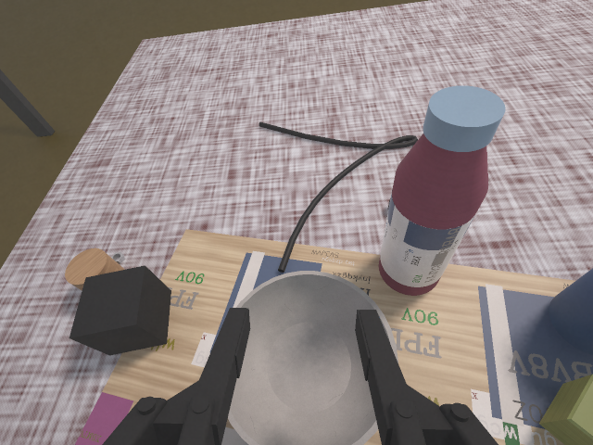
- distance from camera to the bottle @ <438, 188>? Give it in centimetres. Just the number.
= 15.1
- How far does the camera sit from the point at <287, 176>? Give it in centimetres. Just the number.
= 32.9
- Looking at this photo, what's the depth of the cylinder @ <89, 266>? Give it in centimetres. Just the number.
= 25.0
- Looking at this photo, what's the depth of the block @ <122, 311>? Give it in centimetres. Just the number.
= 20.9
